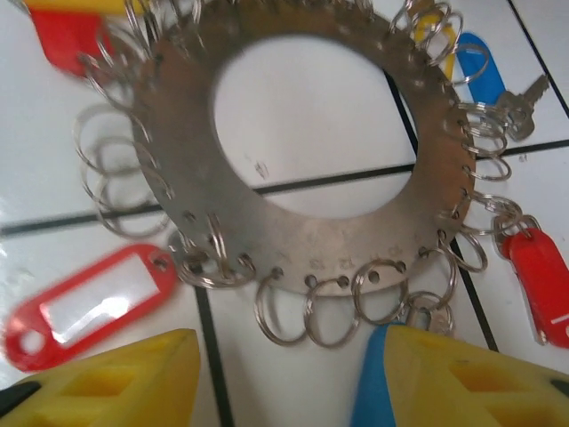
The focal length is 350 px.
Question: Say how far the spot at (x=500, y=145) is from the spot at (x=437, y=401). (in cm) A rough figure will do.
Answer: ~14cm

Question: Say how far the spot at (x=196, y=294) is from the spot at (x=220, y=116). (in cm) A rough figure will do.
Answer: ~7cm

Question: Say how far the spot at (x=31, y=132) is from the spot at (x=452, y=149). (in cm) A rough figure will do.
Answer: ~16cm

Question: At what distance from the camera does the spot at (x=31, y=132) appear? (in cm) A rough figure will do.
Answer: ~12cm

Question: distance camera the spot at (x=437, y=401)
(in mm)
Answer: ~62mm

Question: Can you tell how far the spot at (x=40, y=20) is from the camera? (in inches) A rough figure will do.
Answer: ~5in

